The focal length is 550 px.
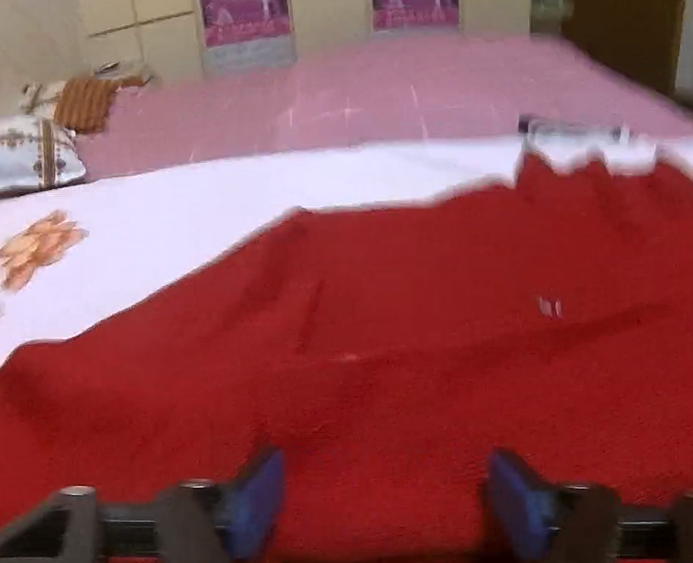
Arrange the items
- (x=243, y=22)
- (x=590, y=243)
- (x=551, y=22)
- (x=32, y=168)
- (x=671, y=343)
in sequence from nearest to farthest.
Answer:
(x=671, y=343), (x=590, y=243), (x=32, y=168), (x=243, y=22), (x=551, y=22)

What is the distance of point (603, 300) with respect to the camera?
0.726ft

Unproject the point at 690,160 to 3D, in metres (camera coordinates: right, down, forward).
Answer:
(0.261, -0.100, 0.360)

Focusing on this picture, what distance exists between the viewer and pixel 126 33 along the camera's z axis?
218.2cm

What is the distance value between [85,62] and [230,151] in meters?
1.566

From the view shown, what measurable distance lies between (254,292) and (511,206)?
0.144 m

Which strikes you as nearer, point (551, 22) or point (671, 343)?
point (671, 343)

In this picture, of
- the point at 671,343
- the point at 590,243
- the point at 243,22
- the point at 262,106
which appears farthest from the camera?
the point at 243,22

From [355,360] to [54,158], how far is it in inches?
47.93

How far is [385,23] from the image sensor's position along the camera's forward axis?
2.264m

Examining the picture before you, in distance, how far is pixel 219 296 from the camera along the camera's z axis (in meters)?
0.249

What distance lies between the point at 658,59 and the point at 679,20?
30.7cm

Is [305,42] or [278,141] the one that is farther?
[305,42]

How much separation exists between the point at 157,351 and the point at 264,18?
91.93 inches

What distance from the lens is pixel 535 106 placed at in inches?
44.43

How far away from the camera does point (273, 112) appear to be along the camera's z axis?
139.4 cm

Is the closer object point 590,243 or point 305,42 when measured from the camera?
point 590,243

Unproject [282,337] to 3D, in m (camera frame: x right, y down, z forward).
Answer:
(-0.025, 0.022, 0.217)

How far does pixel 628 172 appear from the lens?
304mm

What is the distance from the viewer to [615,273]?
23.6 cm

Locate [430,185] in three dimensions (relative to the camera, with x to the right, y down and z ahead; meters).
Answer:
(0.052, -0.061, 0.344)

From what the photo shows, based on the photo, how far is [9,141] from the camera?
111.8 centimetres

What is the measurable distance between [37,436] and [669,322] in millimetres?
261
